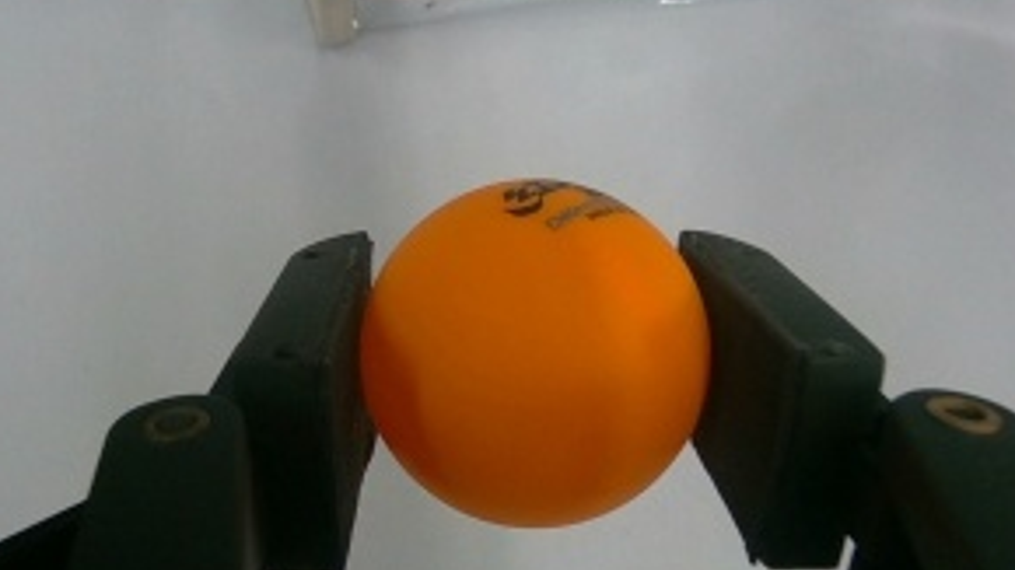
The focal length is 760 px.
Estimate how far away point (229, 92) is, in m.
0.242
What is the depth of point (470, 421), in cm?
8.6
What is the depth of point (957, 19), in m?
0.233
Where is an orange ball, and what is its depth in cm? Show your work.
Location: (537, 333)
Endpoints: (413, 230), (655, 473)
Size in pixels = √((655 - 413)² + (473 - 230)²) = 343 px
True size ≈ 4.2 cm
Distance = focal length · true size / size in pixels = 760 · 4.2 / 343 = 9.3 cm
